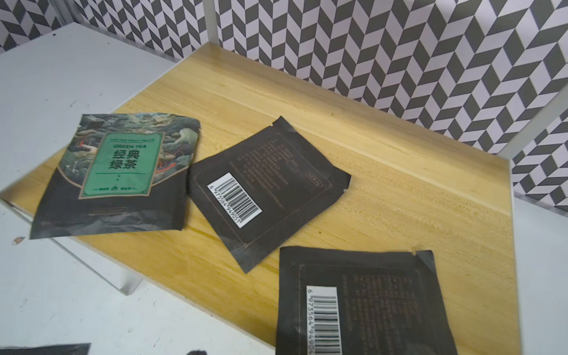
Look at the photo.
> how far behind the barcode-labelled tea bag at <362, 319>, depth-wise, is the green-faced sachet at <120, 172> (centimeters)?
About 3 cm further away.
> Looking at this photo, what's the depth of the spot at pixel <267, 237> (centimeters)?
Looks like 14 cm.
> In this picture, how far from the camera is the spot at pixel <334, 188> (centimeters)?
Estimated at 18 cm.
